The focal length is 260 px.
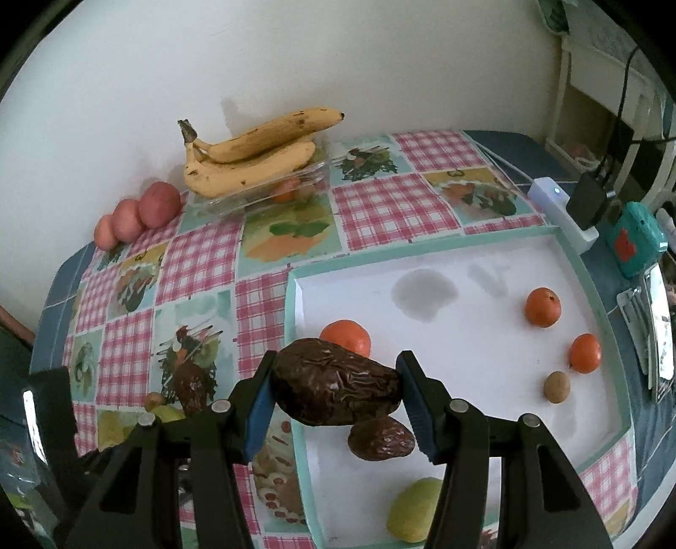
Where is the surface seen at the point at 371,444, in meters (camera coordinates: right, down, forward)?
(0.022, 0.098, 0.144)

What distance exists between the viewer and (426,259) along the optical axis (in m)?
0.226

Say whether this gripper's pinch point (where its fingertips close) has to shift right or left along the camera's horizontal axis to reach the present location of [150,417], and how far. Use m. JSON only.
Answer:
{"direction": "left", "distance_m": 0.060}

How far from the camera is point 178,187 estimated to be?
0.392m

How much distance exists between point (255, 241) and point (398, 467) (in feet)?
0.869

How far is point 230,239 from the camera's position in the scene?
29.7 centimetres

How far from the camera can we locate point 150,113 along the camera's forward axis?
0.885 ft

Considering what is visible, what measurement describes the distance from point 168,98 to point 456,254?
1.544 feet

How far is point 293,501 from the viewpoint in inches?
5.95

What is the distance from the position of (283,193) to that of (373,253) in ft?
0.456

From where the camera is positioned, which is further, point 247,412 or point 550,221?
point 550,221

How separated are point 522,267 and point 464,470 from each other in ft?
0.785

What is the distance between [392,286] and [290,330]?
0.316 ft

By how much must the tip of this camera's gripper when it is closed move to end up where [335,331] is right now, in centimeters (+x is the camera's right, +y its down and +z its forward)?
(-0.2, -0.7, 5.2)

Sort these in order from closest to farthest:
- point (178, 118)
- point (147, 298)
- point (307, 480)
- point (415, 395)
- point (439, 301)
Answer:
point (415, 395) < point (307, 480) < point (439, 301) < point (147, 298) < point (178, 118)

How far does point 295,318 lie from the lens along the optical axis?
21.4 cm

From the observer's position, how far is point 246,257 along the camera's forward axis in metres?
0.272

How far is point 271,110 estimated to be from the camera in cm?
32.6

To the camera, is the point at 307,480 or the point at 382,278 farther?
the point at 382,278

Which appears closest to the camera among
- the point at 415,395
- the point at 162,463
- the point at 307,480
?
the point at 162,463

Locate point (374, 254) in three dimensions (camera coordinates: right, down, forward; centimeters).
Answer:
(3.2, -3.0, 21.8)

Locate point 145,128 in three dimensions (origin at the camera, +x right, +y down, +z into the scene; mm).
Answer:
(-327, -277, 288)

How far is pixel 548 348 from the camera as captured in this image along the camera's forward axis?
0.563 ft

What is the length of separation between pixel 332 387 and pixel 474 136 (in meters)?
0.484

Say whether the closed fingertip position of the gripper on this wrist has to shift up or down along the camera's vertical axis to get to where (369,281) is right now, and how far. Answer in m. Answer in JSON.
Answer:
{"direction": "up", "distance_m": 0.045}

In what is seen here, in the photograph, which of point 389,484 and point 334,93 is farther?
point 334,93

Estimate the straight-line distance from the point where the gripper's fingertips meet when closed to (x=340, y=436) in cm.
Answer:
8.4
